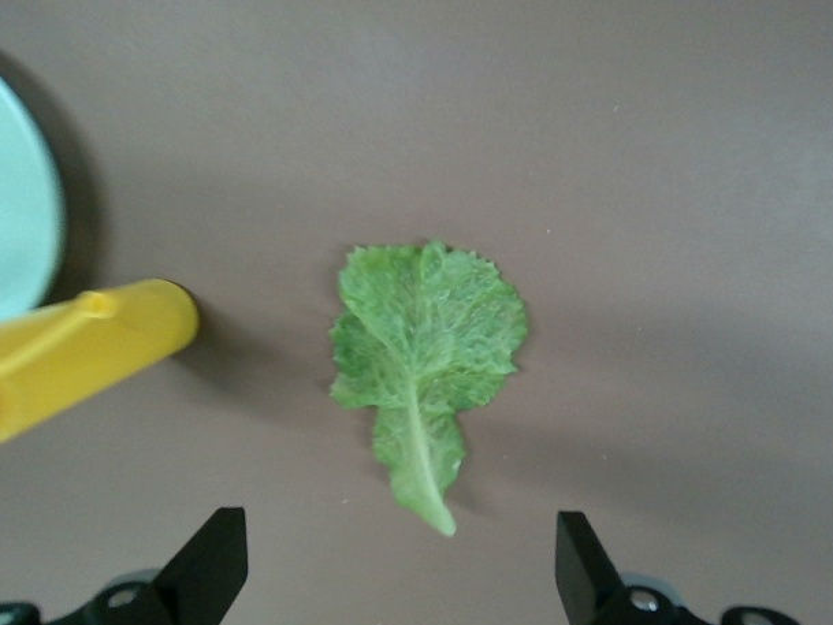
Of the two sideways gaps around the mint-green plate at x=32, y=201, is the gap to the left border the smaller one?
yes

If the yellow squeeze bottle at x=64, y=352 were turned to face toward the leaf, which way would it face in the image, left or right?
right

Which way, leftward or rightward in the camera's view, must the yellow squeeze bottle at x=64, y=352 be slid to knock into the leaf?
rightward

